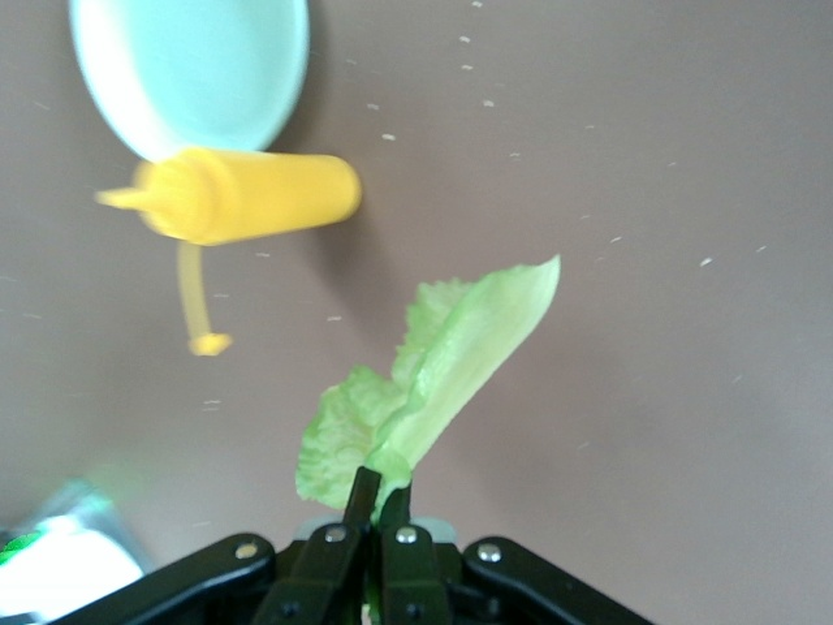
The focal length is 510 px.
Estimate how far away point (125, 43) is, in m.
0.386
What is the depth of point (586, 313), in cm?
32.9
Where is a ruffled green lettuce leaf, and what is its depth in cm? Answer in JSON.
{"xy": [449, 352], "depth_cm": 16.7}
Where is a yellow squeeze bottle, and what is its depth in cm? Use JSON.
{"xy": [249, 195], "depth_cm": 24.2}
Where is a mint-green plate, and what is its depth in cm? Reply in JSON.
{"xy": [195, 64], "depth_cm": 37.3}
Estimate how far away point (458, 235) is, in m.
0.344
